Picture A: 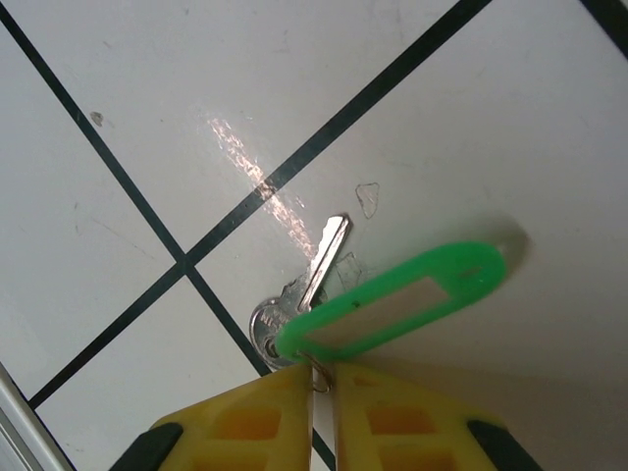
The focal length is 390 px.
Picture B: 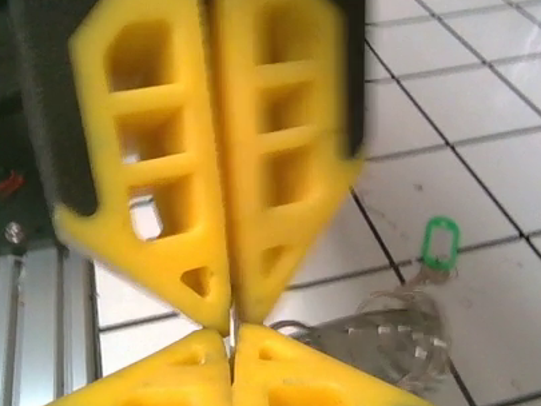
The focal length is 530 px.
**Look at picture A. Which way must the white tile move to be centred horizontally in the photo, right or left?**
right

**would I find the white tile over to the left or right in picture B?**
right

